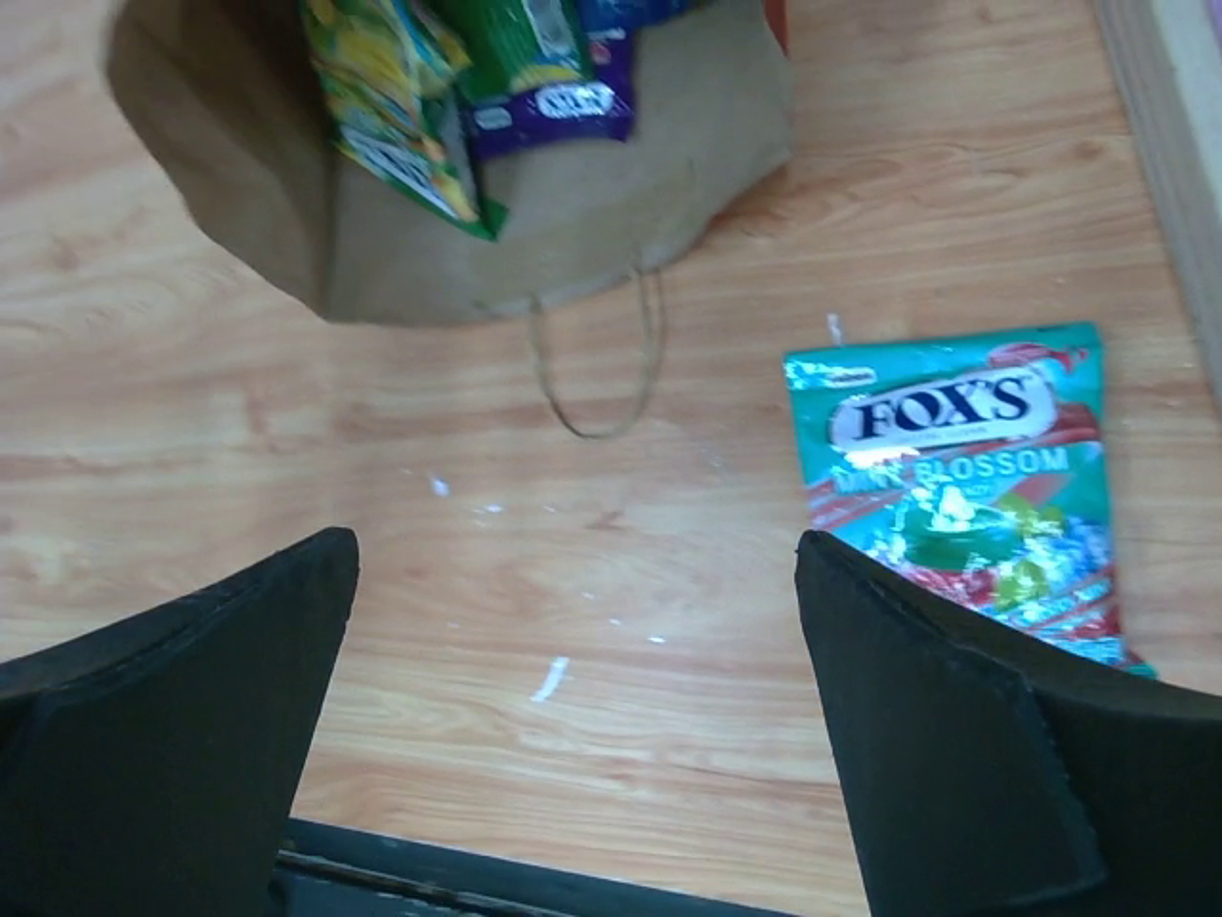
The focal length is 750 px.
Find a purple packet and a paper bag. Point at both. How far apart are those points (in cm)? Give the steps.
Purple packet: pixel (596, 109), depth ~ 41.6 cm
Paper bag: pixel (214, 85), depth ~ 37.1 cm
Gap in the image plane ~ 19.2 cm
Depth gap = 41.6 - 37.1 = 4.5 cm
Distance = sqrt(gap in the image plane**2 + depth gap**2) = sqrt(19.2**2 + 4.5**2) = 19.7 cm
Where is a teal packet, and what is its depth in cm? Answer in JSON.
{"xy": [951, 449], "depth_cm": 33.1}
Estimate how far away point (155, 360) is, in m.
0.574
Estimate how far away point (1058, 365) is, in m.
0.320
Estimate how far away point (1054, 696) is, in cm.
6.9
